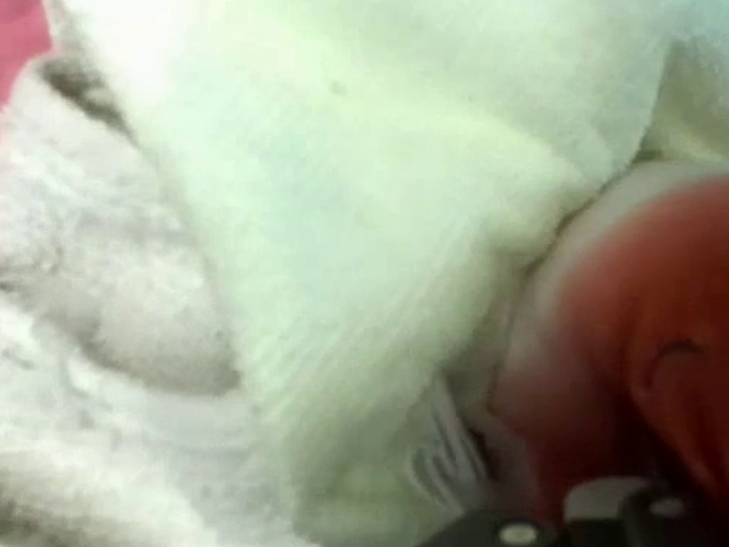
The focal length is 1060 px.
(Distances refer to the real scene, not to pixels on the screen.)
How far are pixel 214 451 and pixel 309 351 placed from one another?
40 millimetres

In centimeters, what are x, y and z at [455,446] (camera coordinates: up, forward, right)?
(-2.5, 15.4, 1.3)

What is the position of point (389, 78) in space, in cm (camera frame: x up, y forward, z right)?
(2.6, 14.3, 0.4)

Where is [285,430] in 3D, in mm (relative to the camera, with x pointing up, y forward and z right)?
(-21, 140, -10)

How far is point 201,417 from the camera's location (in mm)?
170

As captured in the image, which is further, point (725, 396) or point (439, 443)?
point (439, 443)

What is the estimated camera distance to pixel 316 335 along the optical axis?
139 mm

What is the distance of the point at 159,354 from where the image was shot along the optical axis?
17.3 cm

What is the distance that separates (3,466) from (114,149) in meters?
0.057

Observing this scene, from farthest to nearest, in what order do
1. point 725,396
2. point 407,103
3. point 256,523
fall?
point 256,523
point 407,103
point 725,396

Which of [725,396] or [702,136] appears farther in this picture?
[702,136]

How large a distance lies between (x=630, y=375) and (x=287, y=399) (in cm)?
4.4

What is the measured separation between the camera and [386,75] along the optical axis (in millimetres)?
143

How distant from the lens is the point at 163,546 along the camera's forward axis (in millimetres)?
174

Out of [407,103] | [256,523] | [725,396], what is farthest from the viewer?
[256,523]

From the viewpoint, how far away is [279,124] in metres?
0.142

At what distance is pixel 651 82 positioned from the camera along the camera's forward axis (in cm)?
14.5

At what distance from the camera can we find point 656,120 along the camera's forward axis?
5.94 inches

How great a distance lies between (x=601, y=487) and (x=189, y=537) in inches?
2.84

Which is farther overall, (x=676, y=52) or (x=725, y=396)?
(x=676, y=52)

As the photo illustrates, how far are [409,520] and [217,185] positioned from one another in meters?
0.054

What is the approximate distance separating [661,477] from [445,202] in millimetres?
46

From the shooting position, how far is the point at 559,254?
0.471 ft
